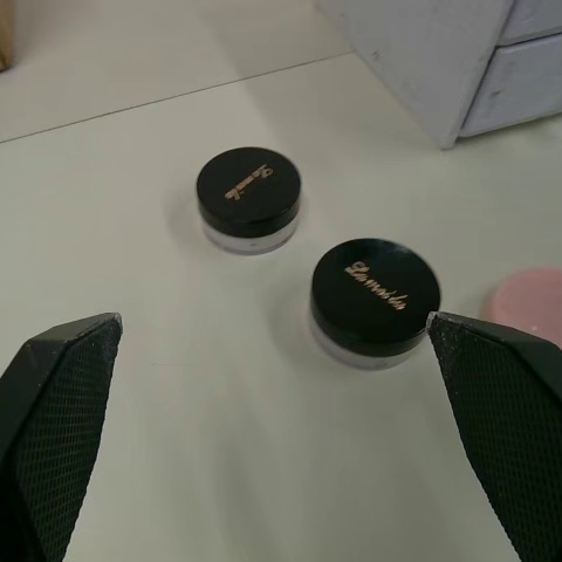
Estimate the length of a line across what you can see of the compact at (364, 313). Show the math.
Physical size ~ 5.5 cm
Opposite edges: (341, 360), (398, 245)
Size in pixels = sqrt((398 - 341)**2 + (360 - 245)**2) = 128 px
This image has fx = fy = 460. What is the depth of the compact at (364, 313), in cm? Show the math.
Depth = focal length * physical size / size in pixels = 460 * 5.5 / 128 = 19.8 cm
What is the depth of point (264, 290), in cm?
22.1
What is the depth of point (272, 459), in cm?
17.4
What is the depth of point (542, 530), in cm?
6.5
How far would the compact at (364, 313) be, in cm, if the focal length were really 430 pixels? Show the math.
Depth = focal length * physical size / size in pixels = 430 * 5.5 / 128 = 18.5 cm
